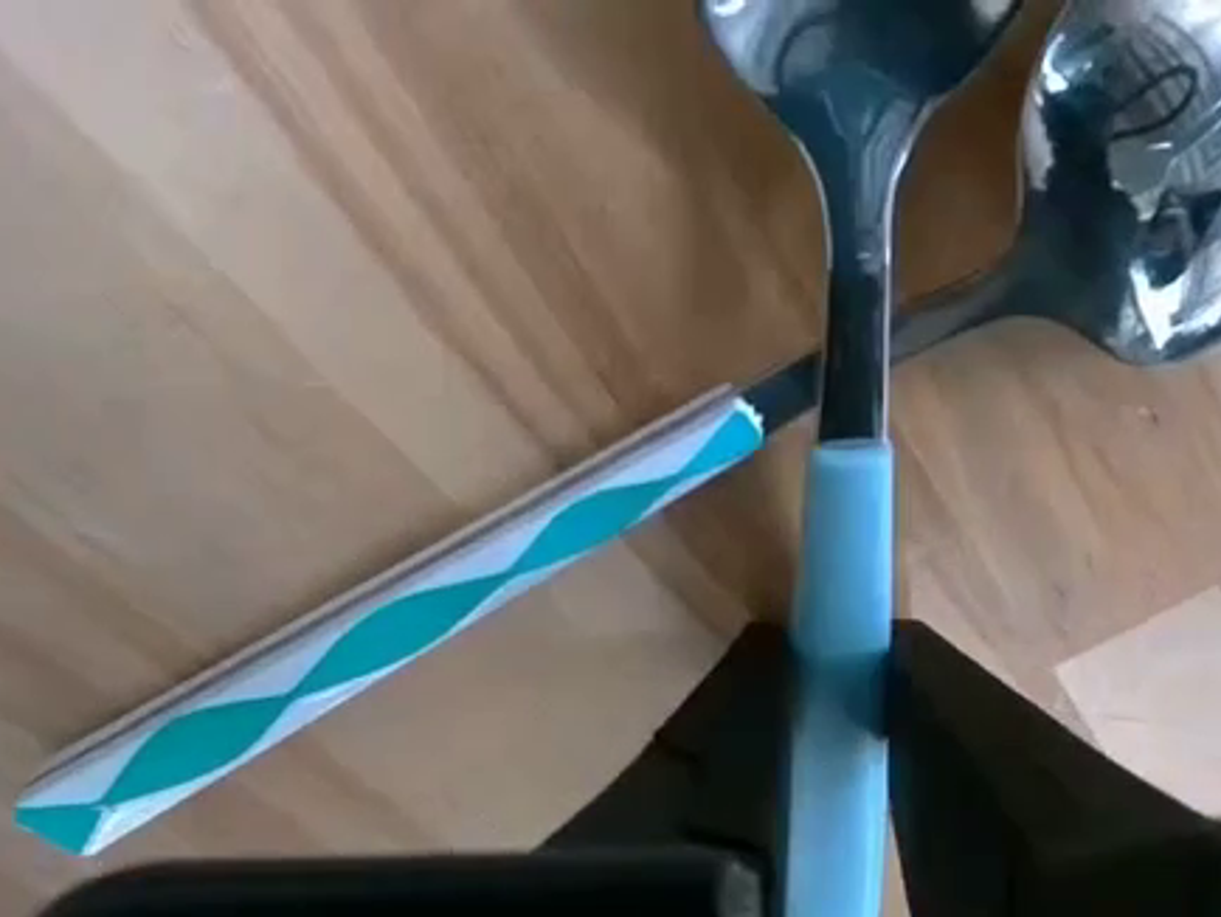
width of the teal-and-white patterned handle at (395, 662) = 1.0 cm.
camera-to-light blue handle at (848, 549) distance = 9.2 cm.
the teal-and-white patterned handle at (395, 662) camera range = 10.9 cm.
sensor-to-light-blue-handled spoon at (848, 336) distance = 8.6 cm.
